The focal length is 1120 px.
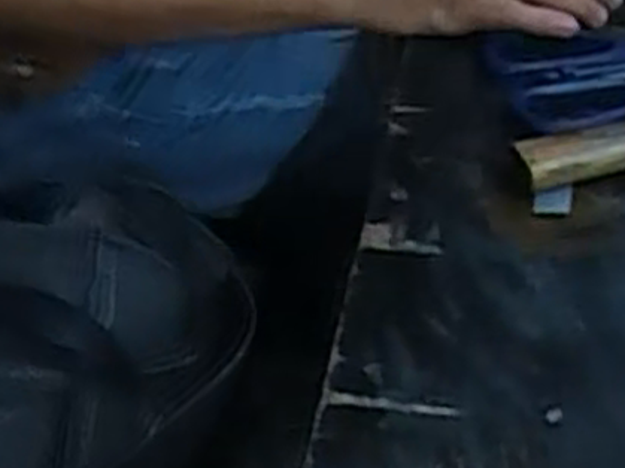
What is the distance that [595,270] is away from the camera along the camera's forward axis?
1.468ft

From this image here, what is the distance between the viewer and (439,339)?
42.3 centimetres

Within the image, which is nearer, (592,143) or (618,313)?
(618,313)

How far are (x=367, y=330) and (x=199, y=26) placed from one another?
0.738 ft

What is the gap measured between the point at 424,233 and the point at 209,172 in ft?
0.965

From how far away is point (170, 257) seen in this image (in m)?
0.565

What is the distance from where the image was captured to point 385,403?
1.332 feet

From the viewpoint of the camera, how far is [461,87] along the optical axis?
0.532m

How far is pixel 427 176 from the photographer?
19.59 inches

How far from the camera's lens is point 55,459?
1.624 ft

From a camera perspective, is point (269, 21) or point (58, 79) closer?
point (269, 21)

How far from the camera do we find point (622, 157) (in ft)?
1.566

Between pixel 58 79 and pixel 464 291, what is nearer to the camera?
pixel 464 291

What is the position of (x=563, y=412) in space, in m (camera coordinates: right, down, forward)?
(0.090, 0.064, 0.399)

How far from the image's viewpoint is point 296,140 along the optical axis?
2.305ft

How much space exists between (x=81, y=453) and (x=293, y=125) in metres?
0.276

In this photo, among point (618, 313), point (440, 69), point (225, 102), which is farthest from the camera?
point (225, 102)

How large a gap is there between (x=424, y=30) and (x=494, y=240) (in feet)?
0.519

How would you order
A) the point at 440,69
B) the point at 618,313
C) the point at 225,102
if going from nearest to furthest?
the point at 618,313, the point at 440,69, the point at 225,102

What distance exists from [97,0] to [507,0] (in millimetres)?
213

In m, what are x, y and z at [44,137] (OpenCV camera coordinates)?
(-0.178, -0.064, 0.757)

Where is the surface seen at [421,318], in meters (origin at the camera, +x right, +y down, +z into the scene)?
(0.042, 0.032, 0.430)
